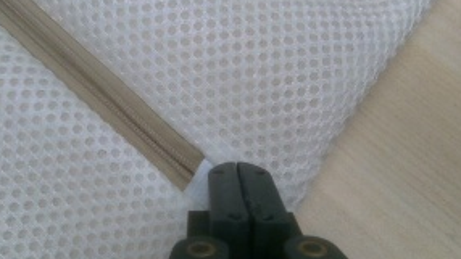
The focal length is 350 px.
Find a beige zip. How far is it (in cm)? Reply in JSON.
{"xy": [52, 45], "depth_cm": 10.8}
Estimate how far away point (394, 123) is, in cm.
11.9
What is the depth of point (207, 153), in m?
0.097
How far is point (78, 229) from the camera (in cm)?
9.1
